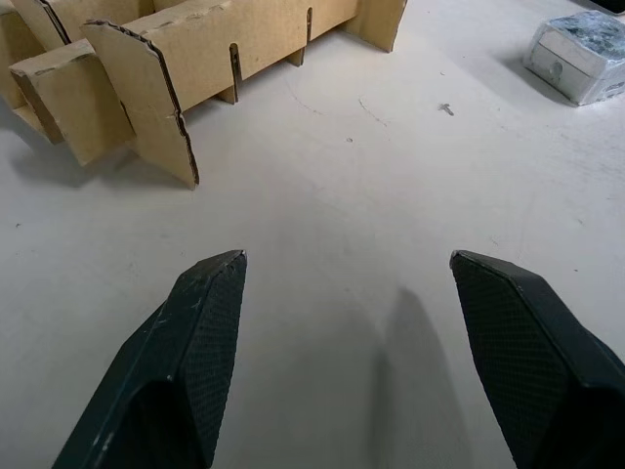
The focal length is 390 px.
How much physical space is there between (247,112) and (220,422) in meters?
0.122

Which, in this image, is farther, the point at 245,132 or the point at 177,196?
the point at 245,132

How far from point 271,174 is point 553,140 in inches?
4.90

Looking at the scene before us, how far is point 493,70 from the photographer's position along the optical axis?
0.199 m

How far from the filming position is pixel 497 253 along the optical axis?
127mm

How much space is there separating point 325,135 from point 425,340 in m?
0.090

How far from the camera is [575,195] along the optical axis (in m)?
0.148

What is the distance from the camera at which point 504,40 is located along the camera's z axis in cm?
22.2

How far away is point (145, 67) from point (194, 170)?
0.035m

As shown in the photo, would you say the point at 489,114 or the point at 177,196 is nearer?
the point at 177,196

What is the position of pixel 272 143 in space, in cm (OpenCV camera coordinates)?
(-1.6, -3.6, 15.1)

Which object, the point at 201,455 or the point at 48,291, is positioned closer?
the point at 201,455

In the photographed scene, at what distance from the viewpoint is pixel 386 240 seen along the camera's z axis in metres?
0.127

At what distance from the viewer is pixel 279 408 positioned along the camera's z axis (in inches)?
3.58

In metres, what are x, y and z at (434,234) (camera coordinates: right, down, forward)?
(0.040, -0.001, 0.130)

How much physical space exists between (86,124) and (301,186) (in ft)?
0.232

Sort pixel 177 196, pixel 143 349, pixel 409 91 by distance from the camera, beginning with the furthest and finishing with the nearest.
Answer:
pixel 409 91
pixel 177 196
pixel 143 349

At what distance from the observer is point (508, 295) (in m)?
0.075

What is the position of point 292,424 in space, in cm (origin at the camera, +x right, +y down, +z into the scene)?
(-0.5, 4.4, 8.9)

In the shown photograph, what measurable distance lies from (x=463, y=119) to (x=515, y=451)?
0.139m

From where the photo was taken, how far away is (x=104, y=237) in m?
0.119

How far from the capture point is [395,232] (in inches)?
5.08

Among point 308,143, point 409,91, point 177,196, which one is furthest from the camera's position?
point 409,91
